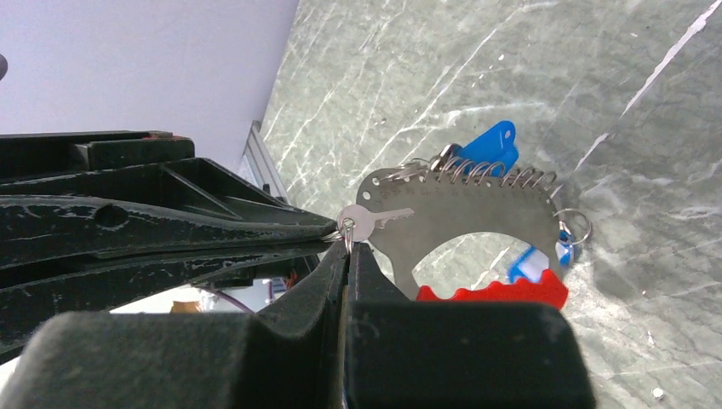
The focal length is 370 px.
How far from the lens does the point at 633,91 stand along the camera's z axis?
212 millimetres

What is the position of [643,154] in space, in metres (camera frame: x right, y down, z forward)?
(0.157, -0.027, 0.208)

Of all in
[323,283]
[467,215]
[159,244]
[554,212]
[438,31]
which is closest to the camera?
[323,283]

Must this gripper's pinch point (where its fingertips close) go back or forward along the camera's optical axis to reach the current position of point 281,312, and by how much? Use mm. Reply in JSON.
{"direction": "back", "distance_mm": 72}

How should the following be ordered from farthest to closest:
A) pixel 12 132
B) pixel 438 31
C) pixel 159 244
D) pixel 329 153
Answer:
pixel 12 132 → pixel 329 153 → pixel 438 31 → pixel 159 244

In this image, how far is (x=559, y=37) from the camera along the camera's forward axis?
9.76 inches

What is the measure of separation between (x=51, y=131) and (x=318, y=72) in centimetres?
42.4

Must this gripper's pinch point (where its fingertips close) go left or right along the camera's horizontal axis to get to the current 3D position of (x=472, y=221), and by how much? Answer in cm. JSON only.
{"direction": "right", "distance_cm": 6.0}

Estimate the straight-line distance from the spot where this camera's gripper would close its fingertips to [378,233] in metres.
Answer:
0.022

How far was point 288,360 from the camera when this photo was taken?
4.7 centimetres

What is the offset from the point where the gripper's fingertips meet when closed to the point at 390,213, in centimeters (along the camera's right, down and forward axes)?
(1.6, -1.4, 2.1)

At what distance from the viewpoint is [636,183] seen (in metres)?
0.211

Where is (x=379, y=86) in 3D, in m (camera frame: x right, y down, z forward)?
(0.013, -0.128, 0.406)

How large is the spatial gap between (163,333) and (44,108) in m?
0.694

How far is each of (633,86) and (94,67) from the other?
2.125 ft

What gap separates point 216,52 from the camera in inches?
23.23

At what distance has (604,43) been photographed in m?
0.226

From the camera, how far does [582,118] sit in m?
0.235

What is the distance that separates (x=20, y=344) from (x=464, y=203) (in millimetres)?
181

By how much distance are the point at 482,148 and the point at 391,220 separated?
71 mm

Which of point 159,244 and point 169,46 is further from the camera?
point 169,46

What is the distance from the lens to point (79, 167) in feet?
0.471

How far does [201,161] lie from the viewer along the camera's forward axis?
179 millimetres

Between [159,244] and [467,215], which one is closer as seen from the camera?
[159,244]

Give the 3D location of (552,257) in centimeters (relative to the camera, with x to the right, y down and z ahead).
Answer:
(11.4, 3.4, 22.6)

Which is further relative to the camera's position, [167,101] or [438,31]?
[167,101]

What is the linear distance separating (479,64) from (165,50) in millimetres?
489
